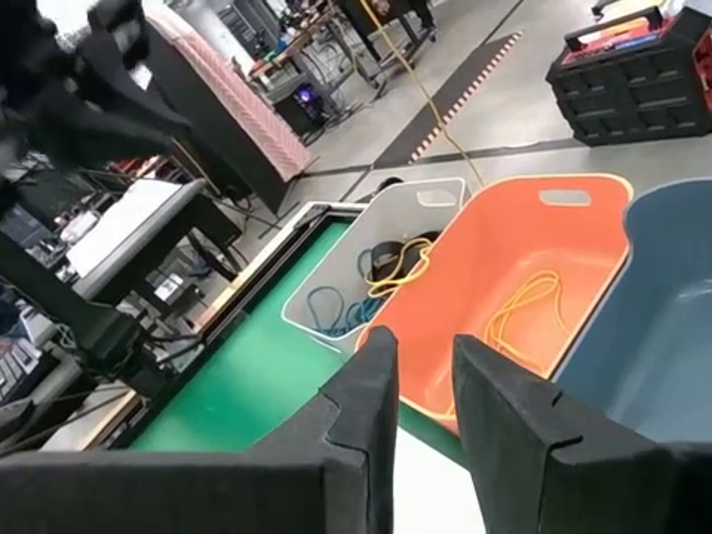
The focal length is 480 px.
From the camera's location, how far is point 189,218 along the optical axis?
105.7 cm

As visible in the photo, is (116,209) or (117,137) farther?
(116,209)

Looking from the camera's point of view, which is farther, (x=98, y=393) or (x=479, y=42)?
(x=479, y=42)

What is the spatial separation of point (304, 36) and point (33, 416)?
474.4 centimetres

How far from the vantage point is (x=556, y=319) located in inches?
14.34

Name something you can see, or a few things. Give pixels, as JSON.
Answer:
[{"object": "teal band", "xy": [337, 315]}]

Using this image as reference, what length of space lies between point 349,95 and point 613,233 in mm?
5321

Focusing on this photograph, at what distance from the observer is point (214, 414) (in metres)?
0.603

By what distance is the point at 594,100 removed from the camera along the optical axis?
1803 millimetres

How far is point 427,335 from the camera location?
40.1 cm

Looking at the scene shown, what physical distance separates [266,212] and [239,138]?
2.198ft

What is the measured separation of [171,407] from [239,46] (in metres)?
4.810

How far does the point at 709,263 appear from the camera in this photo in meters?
0.286

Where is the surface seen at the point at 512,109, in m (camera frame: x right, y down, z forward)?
(0.915, -0.921, 2.743)

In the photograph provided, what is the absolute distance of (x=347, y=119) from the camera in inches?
194.45

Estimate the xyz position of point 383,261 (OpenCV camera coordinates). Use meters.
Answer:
(0.031, -0.006, 0.527)

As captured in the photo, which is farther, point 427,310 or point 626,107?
point 626,107

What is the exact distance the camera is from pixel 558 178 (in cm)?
35.9
